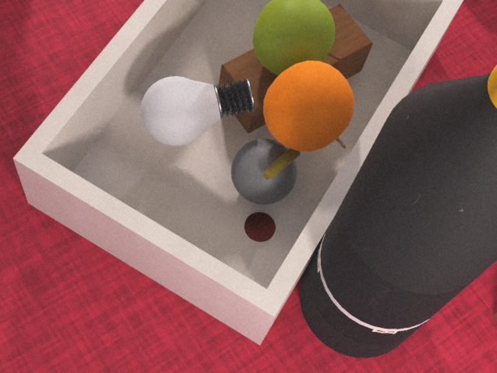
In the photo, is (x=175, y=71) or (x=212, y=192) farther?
(x=175, y=71)

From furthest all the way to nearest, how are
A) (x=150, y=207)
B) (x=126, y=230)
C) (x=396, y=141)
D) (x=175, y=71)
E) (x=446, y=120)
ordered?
(x=175, y=71) > (x=150, y=207) > (x=126, y=230) > (x=396, y=141) > (x=446, y=120)

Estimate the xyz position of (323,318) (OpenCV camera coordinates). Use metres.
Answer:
(0.051, 0.089, 0.556)

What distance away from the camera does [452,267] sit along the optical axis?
0.41 meters

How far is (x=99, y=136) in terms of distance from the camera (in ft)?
2.08

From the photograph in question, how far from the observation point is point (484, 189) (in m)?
0.36

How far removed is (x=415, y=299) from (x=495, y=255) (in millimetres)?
70

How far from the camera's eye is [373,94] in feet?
2.22

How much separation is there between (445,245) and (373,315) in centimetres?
12.6

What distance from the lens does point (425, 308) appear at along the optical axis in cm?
47.6

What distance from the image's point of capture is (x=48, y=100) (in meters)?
0.65

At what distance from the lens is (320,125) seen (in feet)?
1.80

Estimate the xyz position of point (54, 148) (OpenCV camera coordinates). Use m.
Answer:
(-0.132, -0.026, 0.561)

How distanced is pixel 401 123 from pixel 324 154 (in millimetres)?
263

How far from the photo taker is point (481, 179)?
35.6 cm

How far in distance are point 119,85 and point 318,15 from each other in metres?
0.16

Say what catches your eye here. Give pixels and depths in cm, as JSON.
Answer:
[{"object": "coin", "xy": [259, 227], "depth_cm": 61.6}, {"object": "ball", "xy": [255, 168], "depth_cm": 58.7}]

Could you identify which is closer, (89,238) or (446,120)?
(446,120)
